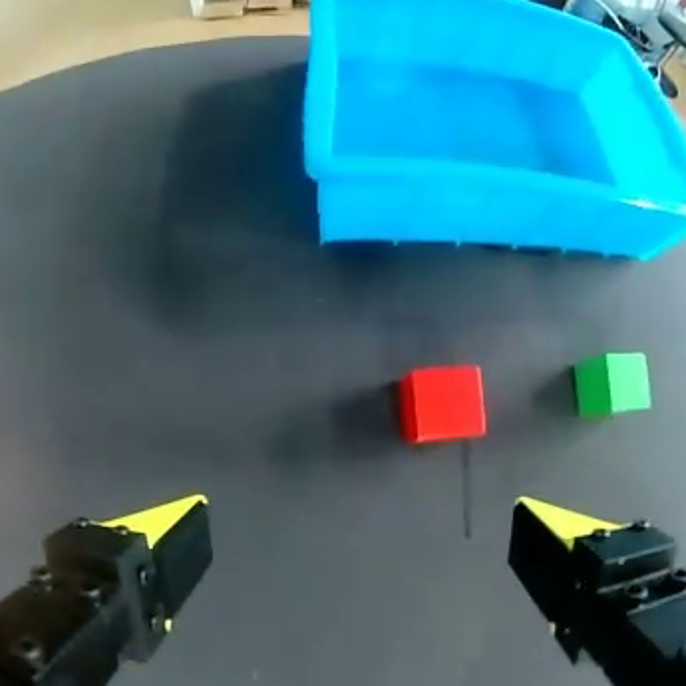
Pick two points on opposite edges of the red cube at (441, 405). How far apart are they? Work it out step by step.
True size ~ 3.2 cm
Edge pixels: (438, 365), (445, 443)
Size in the image = sqrt((445 - 438)**2 + (443 - 365)**2) = 78 px
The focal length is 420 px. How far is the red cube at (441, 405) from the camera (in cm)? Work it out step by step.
Distance from the camera = focal length * true size / size in the image = 420 * 3.2 / 78 = 17.2 cm
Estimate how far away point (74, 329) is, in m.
0.189
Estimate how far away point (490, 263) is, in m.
0.216
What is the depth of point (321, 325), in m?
0.201
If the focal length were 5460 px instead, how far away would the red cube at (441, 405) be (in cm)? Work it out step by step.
Distance from the camera = focal length * true size / size in the image = 5460 * 3.2 / 78 = 224.0 cm
